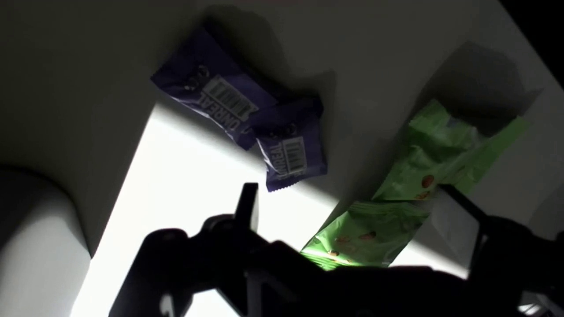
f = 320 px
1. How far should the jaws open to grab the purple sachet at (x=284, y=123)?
The true width of the purple sachet at (x=284, y=123) is 0.039 m.
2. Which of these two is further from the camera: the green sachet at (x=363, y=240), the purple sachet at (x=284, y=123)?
Out of the green sachet at (x=363, y=240) and the purple sachet at (x=284, y=123), the one further from the camera is the green sachet.
